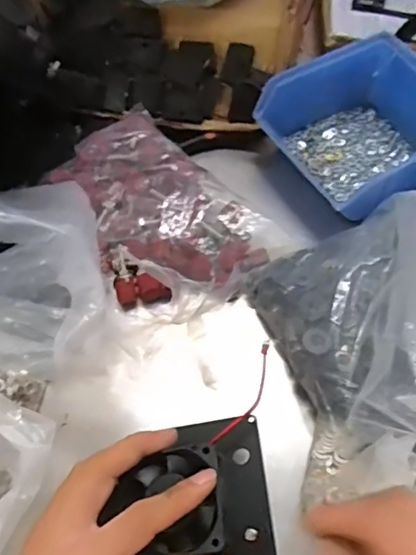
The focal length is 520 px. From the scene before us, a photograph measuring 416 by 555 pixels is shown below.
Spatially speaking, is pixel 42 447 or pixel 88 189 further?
pixel 88 189

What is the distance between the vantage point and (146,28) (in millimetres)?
475

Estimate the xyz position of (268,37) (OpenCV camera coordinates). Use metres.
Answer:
(0.054, -0.206, 0.481)

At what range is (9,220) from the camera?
23.8cm

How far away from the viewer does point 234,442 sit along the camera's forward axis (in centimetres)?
31.7

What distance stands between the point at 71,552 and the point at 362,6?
57.1cm

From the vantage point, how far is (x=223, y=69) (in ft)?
1.572

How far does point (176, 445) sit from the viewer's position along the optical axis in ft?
0.994

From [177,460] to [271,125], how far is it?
292mm

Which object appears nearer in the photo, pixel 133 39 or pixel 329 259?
pixel 329 259

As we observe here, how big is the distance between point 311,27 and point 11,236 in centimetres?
45.6

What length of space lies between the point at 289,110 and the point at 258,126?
32 mm

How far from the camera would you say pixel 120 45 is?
47.2 centimetres

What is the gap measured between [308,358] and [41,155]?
0.907ft

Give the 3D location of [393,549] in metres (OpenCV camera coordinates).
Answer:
(0.078, 0.114, 0.204)

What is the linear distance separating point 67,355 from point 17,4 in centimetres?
28.2

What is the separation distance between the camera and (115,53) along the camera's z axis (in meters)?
0.477

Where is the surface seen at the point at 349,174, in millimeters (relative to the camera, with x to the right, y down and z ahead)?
(122, -87, 459)

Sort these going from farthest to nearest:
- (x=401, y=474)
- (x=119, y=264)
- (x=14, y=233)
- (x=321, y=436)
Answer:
(x=119, y=264)
(x=321, y=436)
(x=401, y=474)
(x=14, y=233)

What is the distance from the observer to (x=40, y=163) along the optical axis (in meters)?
0.448

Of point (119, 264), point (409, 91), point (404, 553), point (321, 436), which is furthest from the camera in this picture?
point (409, 91)

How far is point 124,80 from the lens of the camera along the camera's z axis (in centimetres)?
49.3

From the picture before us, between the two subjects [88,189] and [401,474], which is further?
[88,189]
